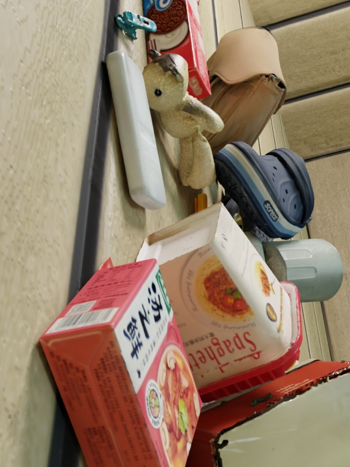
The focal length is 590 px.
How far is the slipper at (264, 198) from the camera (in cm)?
94.1
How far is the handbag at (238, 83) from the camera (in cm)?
79.1
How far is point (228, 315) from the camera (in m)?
0.430
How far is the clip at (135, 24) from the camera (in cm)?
59.0
